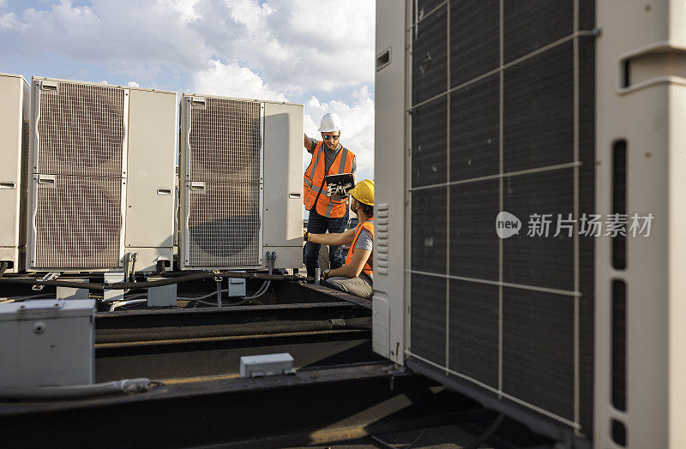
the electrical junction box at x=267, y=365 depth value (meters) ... 3.26
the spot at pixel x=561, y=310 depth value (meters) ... 2.68
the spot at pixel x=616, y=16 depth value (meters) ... 2.54
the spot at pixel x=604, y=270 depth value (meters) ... 2.56
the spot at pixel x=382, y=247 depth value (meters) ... 3.57
